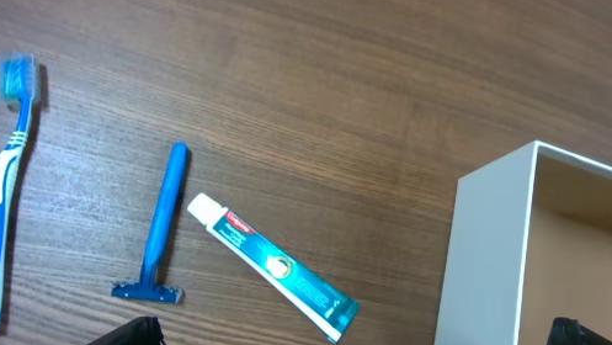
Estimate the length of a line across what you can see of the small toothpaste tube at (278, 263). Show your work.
Real span ≈ 14.3 cm
Endpoints: (201, 194), (348, 325)
Span in pixels = √((348 − 201)² + (325 − 194)²) = 197 px
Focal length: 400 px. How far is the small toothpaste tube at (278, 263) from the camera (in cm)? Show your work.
Distance = focal length × real span / span in pixels = 400 × 14.3 / 197 = 29.0 cm
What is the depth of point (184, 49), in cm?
32.0
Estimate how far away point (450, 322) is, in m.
0.303
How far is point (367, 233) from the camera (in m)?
0.325
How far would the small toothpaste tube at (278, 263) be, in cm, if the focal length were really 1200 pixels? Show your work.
Distance = focal length × real span / span in pixels = 1200 × 14.3 / 197 = 87.1 cm
